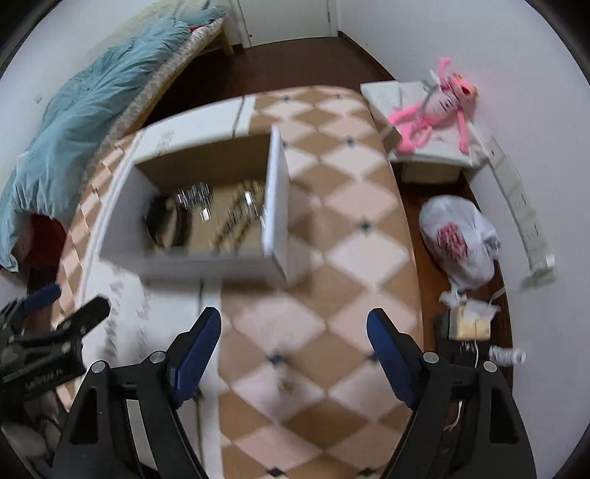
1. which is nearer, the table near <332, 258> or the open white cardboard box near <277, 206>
open white cardboard box
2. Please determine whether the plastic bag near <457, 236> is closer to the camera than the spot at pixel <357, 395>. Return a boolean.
False
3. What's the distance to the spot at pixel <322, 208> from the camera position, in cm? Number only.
22.5
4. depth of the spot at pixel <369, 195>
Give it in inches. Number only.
8.8
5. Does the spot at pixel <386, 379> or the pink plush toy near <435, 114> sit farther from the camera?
pink plush toy near <435, 114>
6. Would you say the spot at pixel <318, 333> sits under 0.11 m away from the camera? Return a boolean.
False
